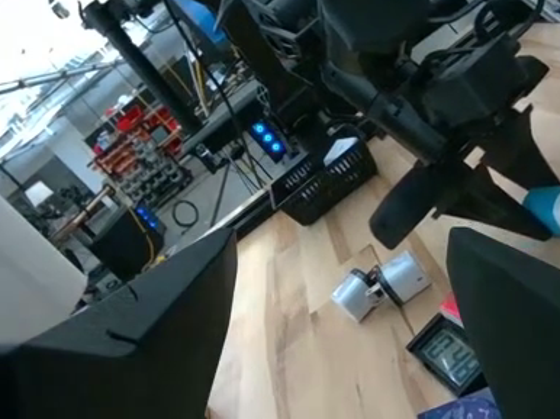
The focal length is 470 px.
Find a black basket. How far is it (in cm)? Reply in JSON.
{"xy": [318, 184], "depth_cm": 61.7}
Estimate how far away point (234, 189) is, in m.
4.277
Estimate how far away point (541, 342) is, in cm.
7.2
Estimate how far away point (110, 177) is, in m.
4.083
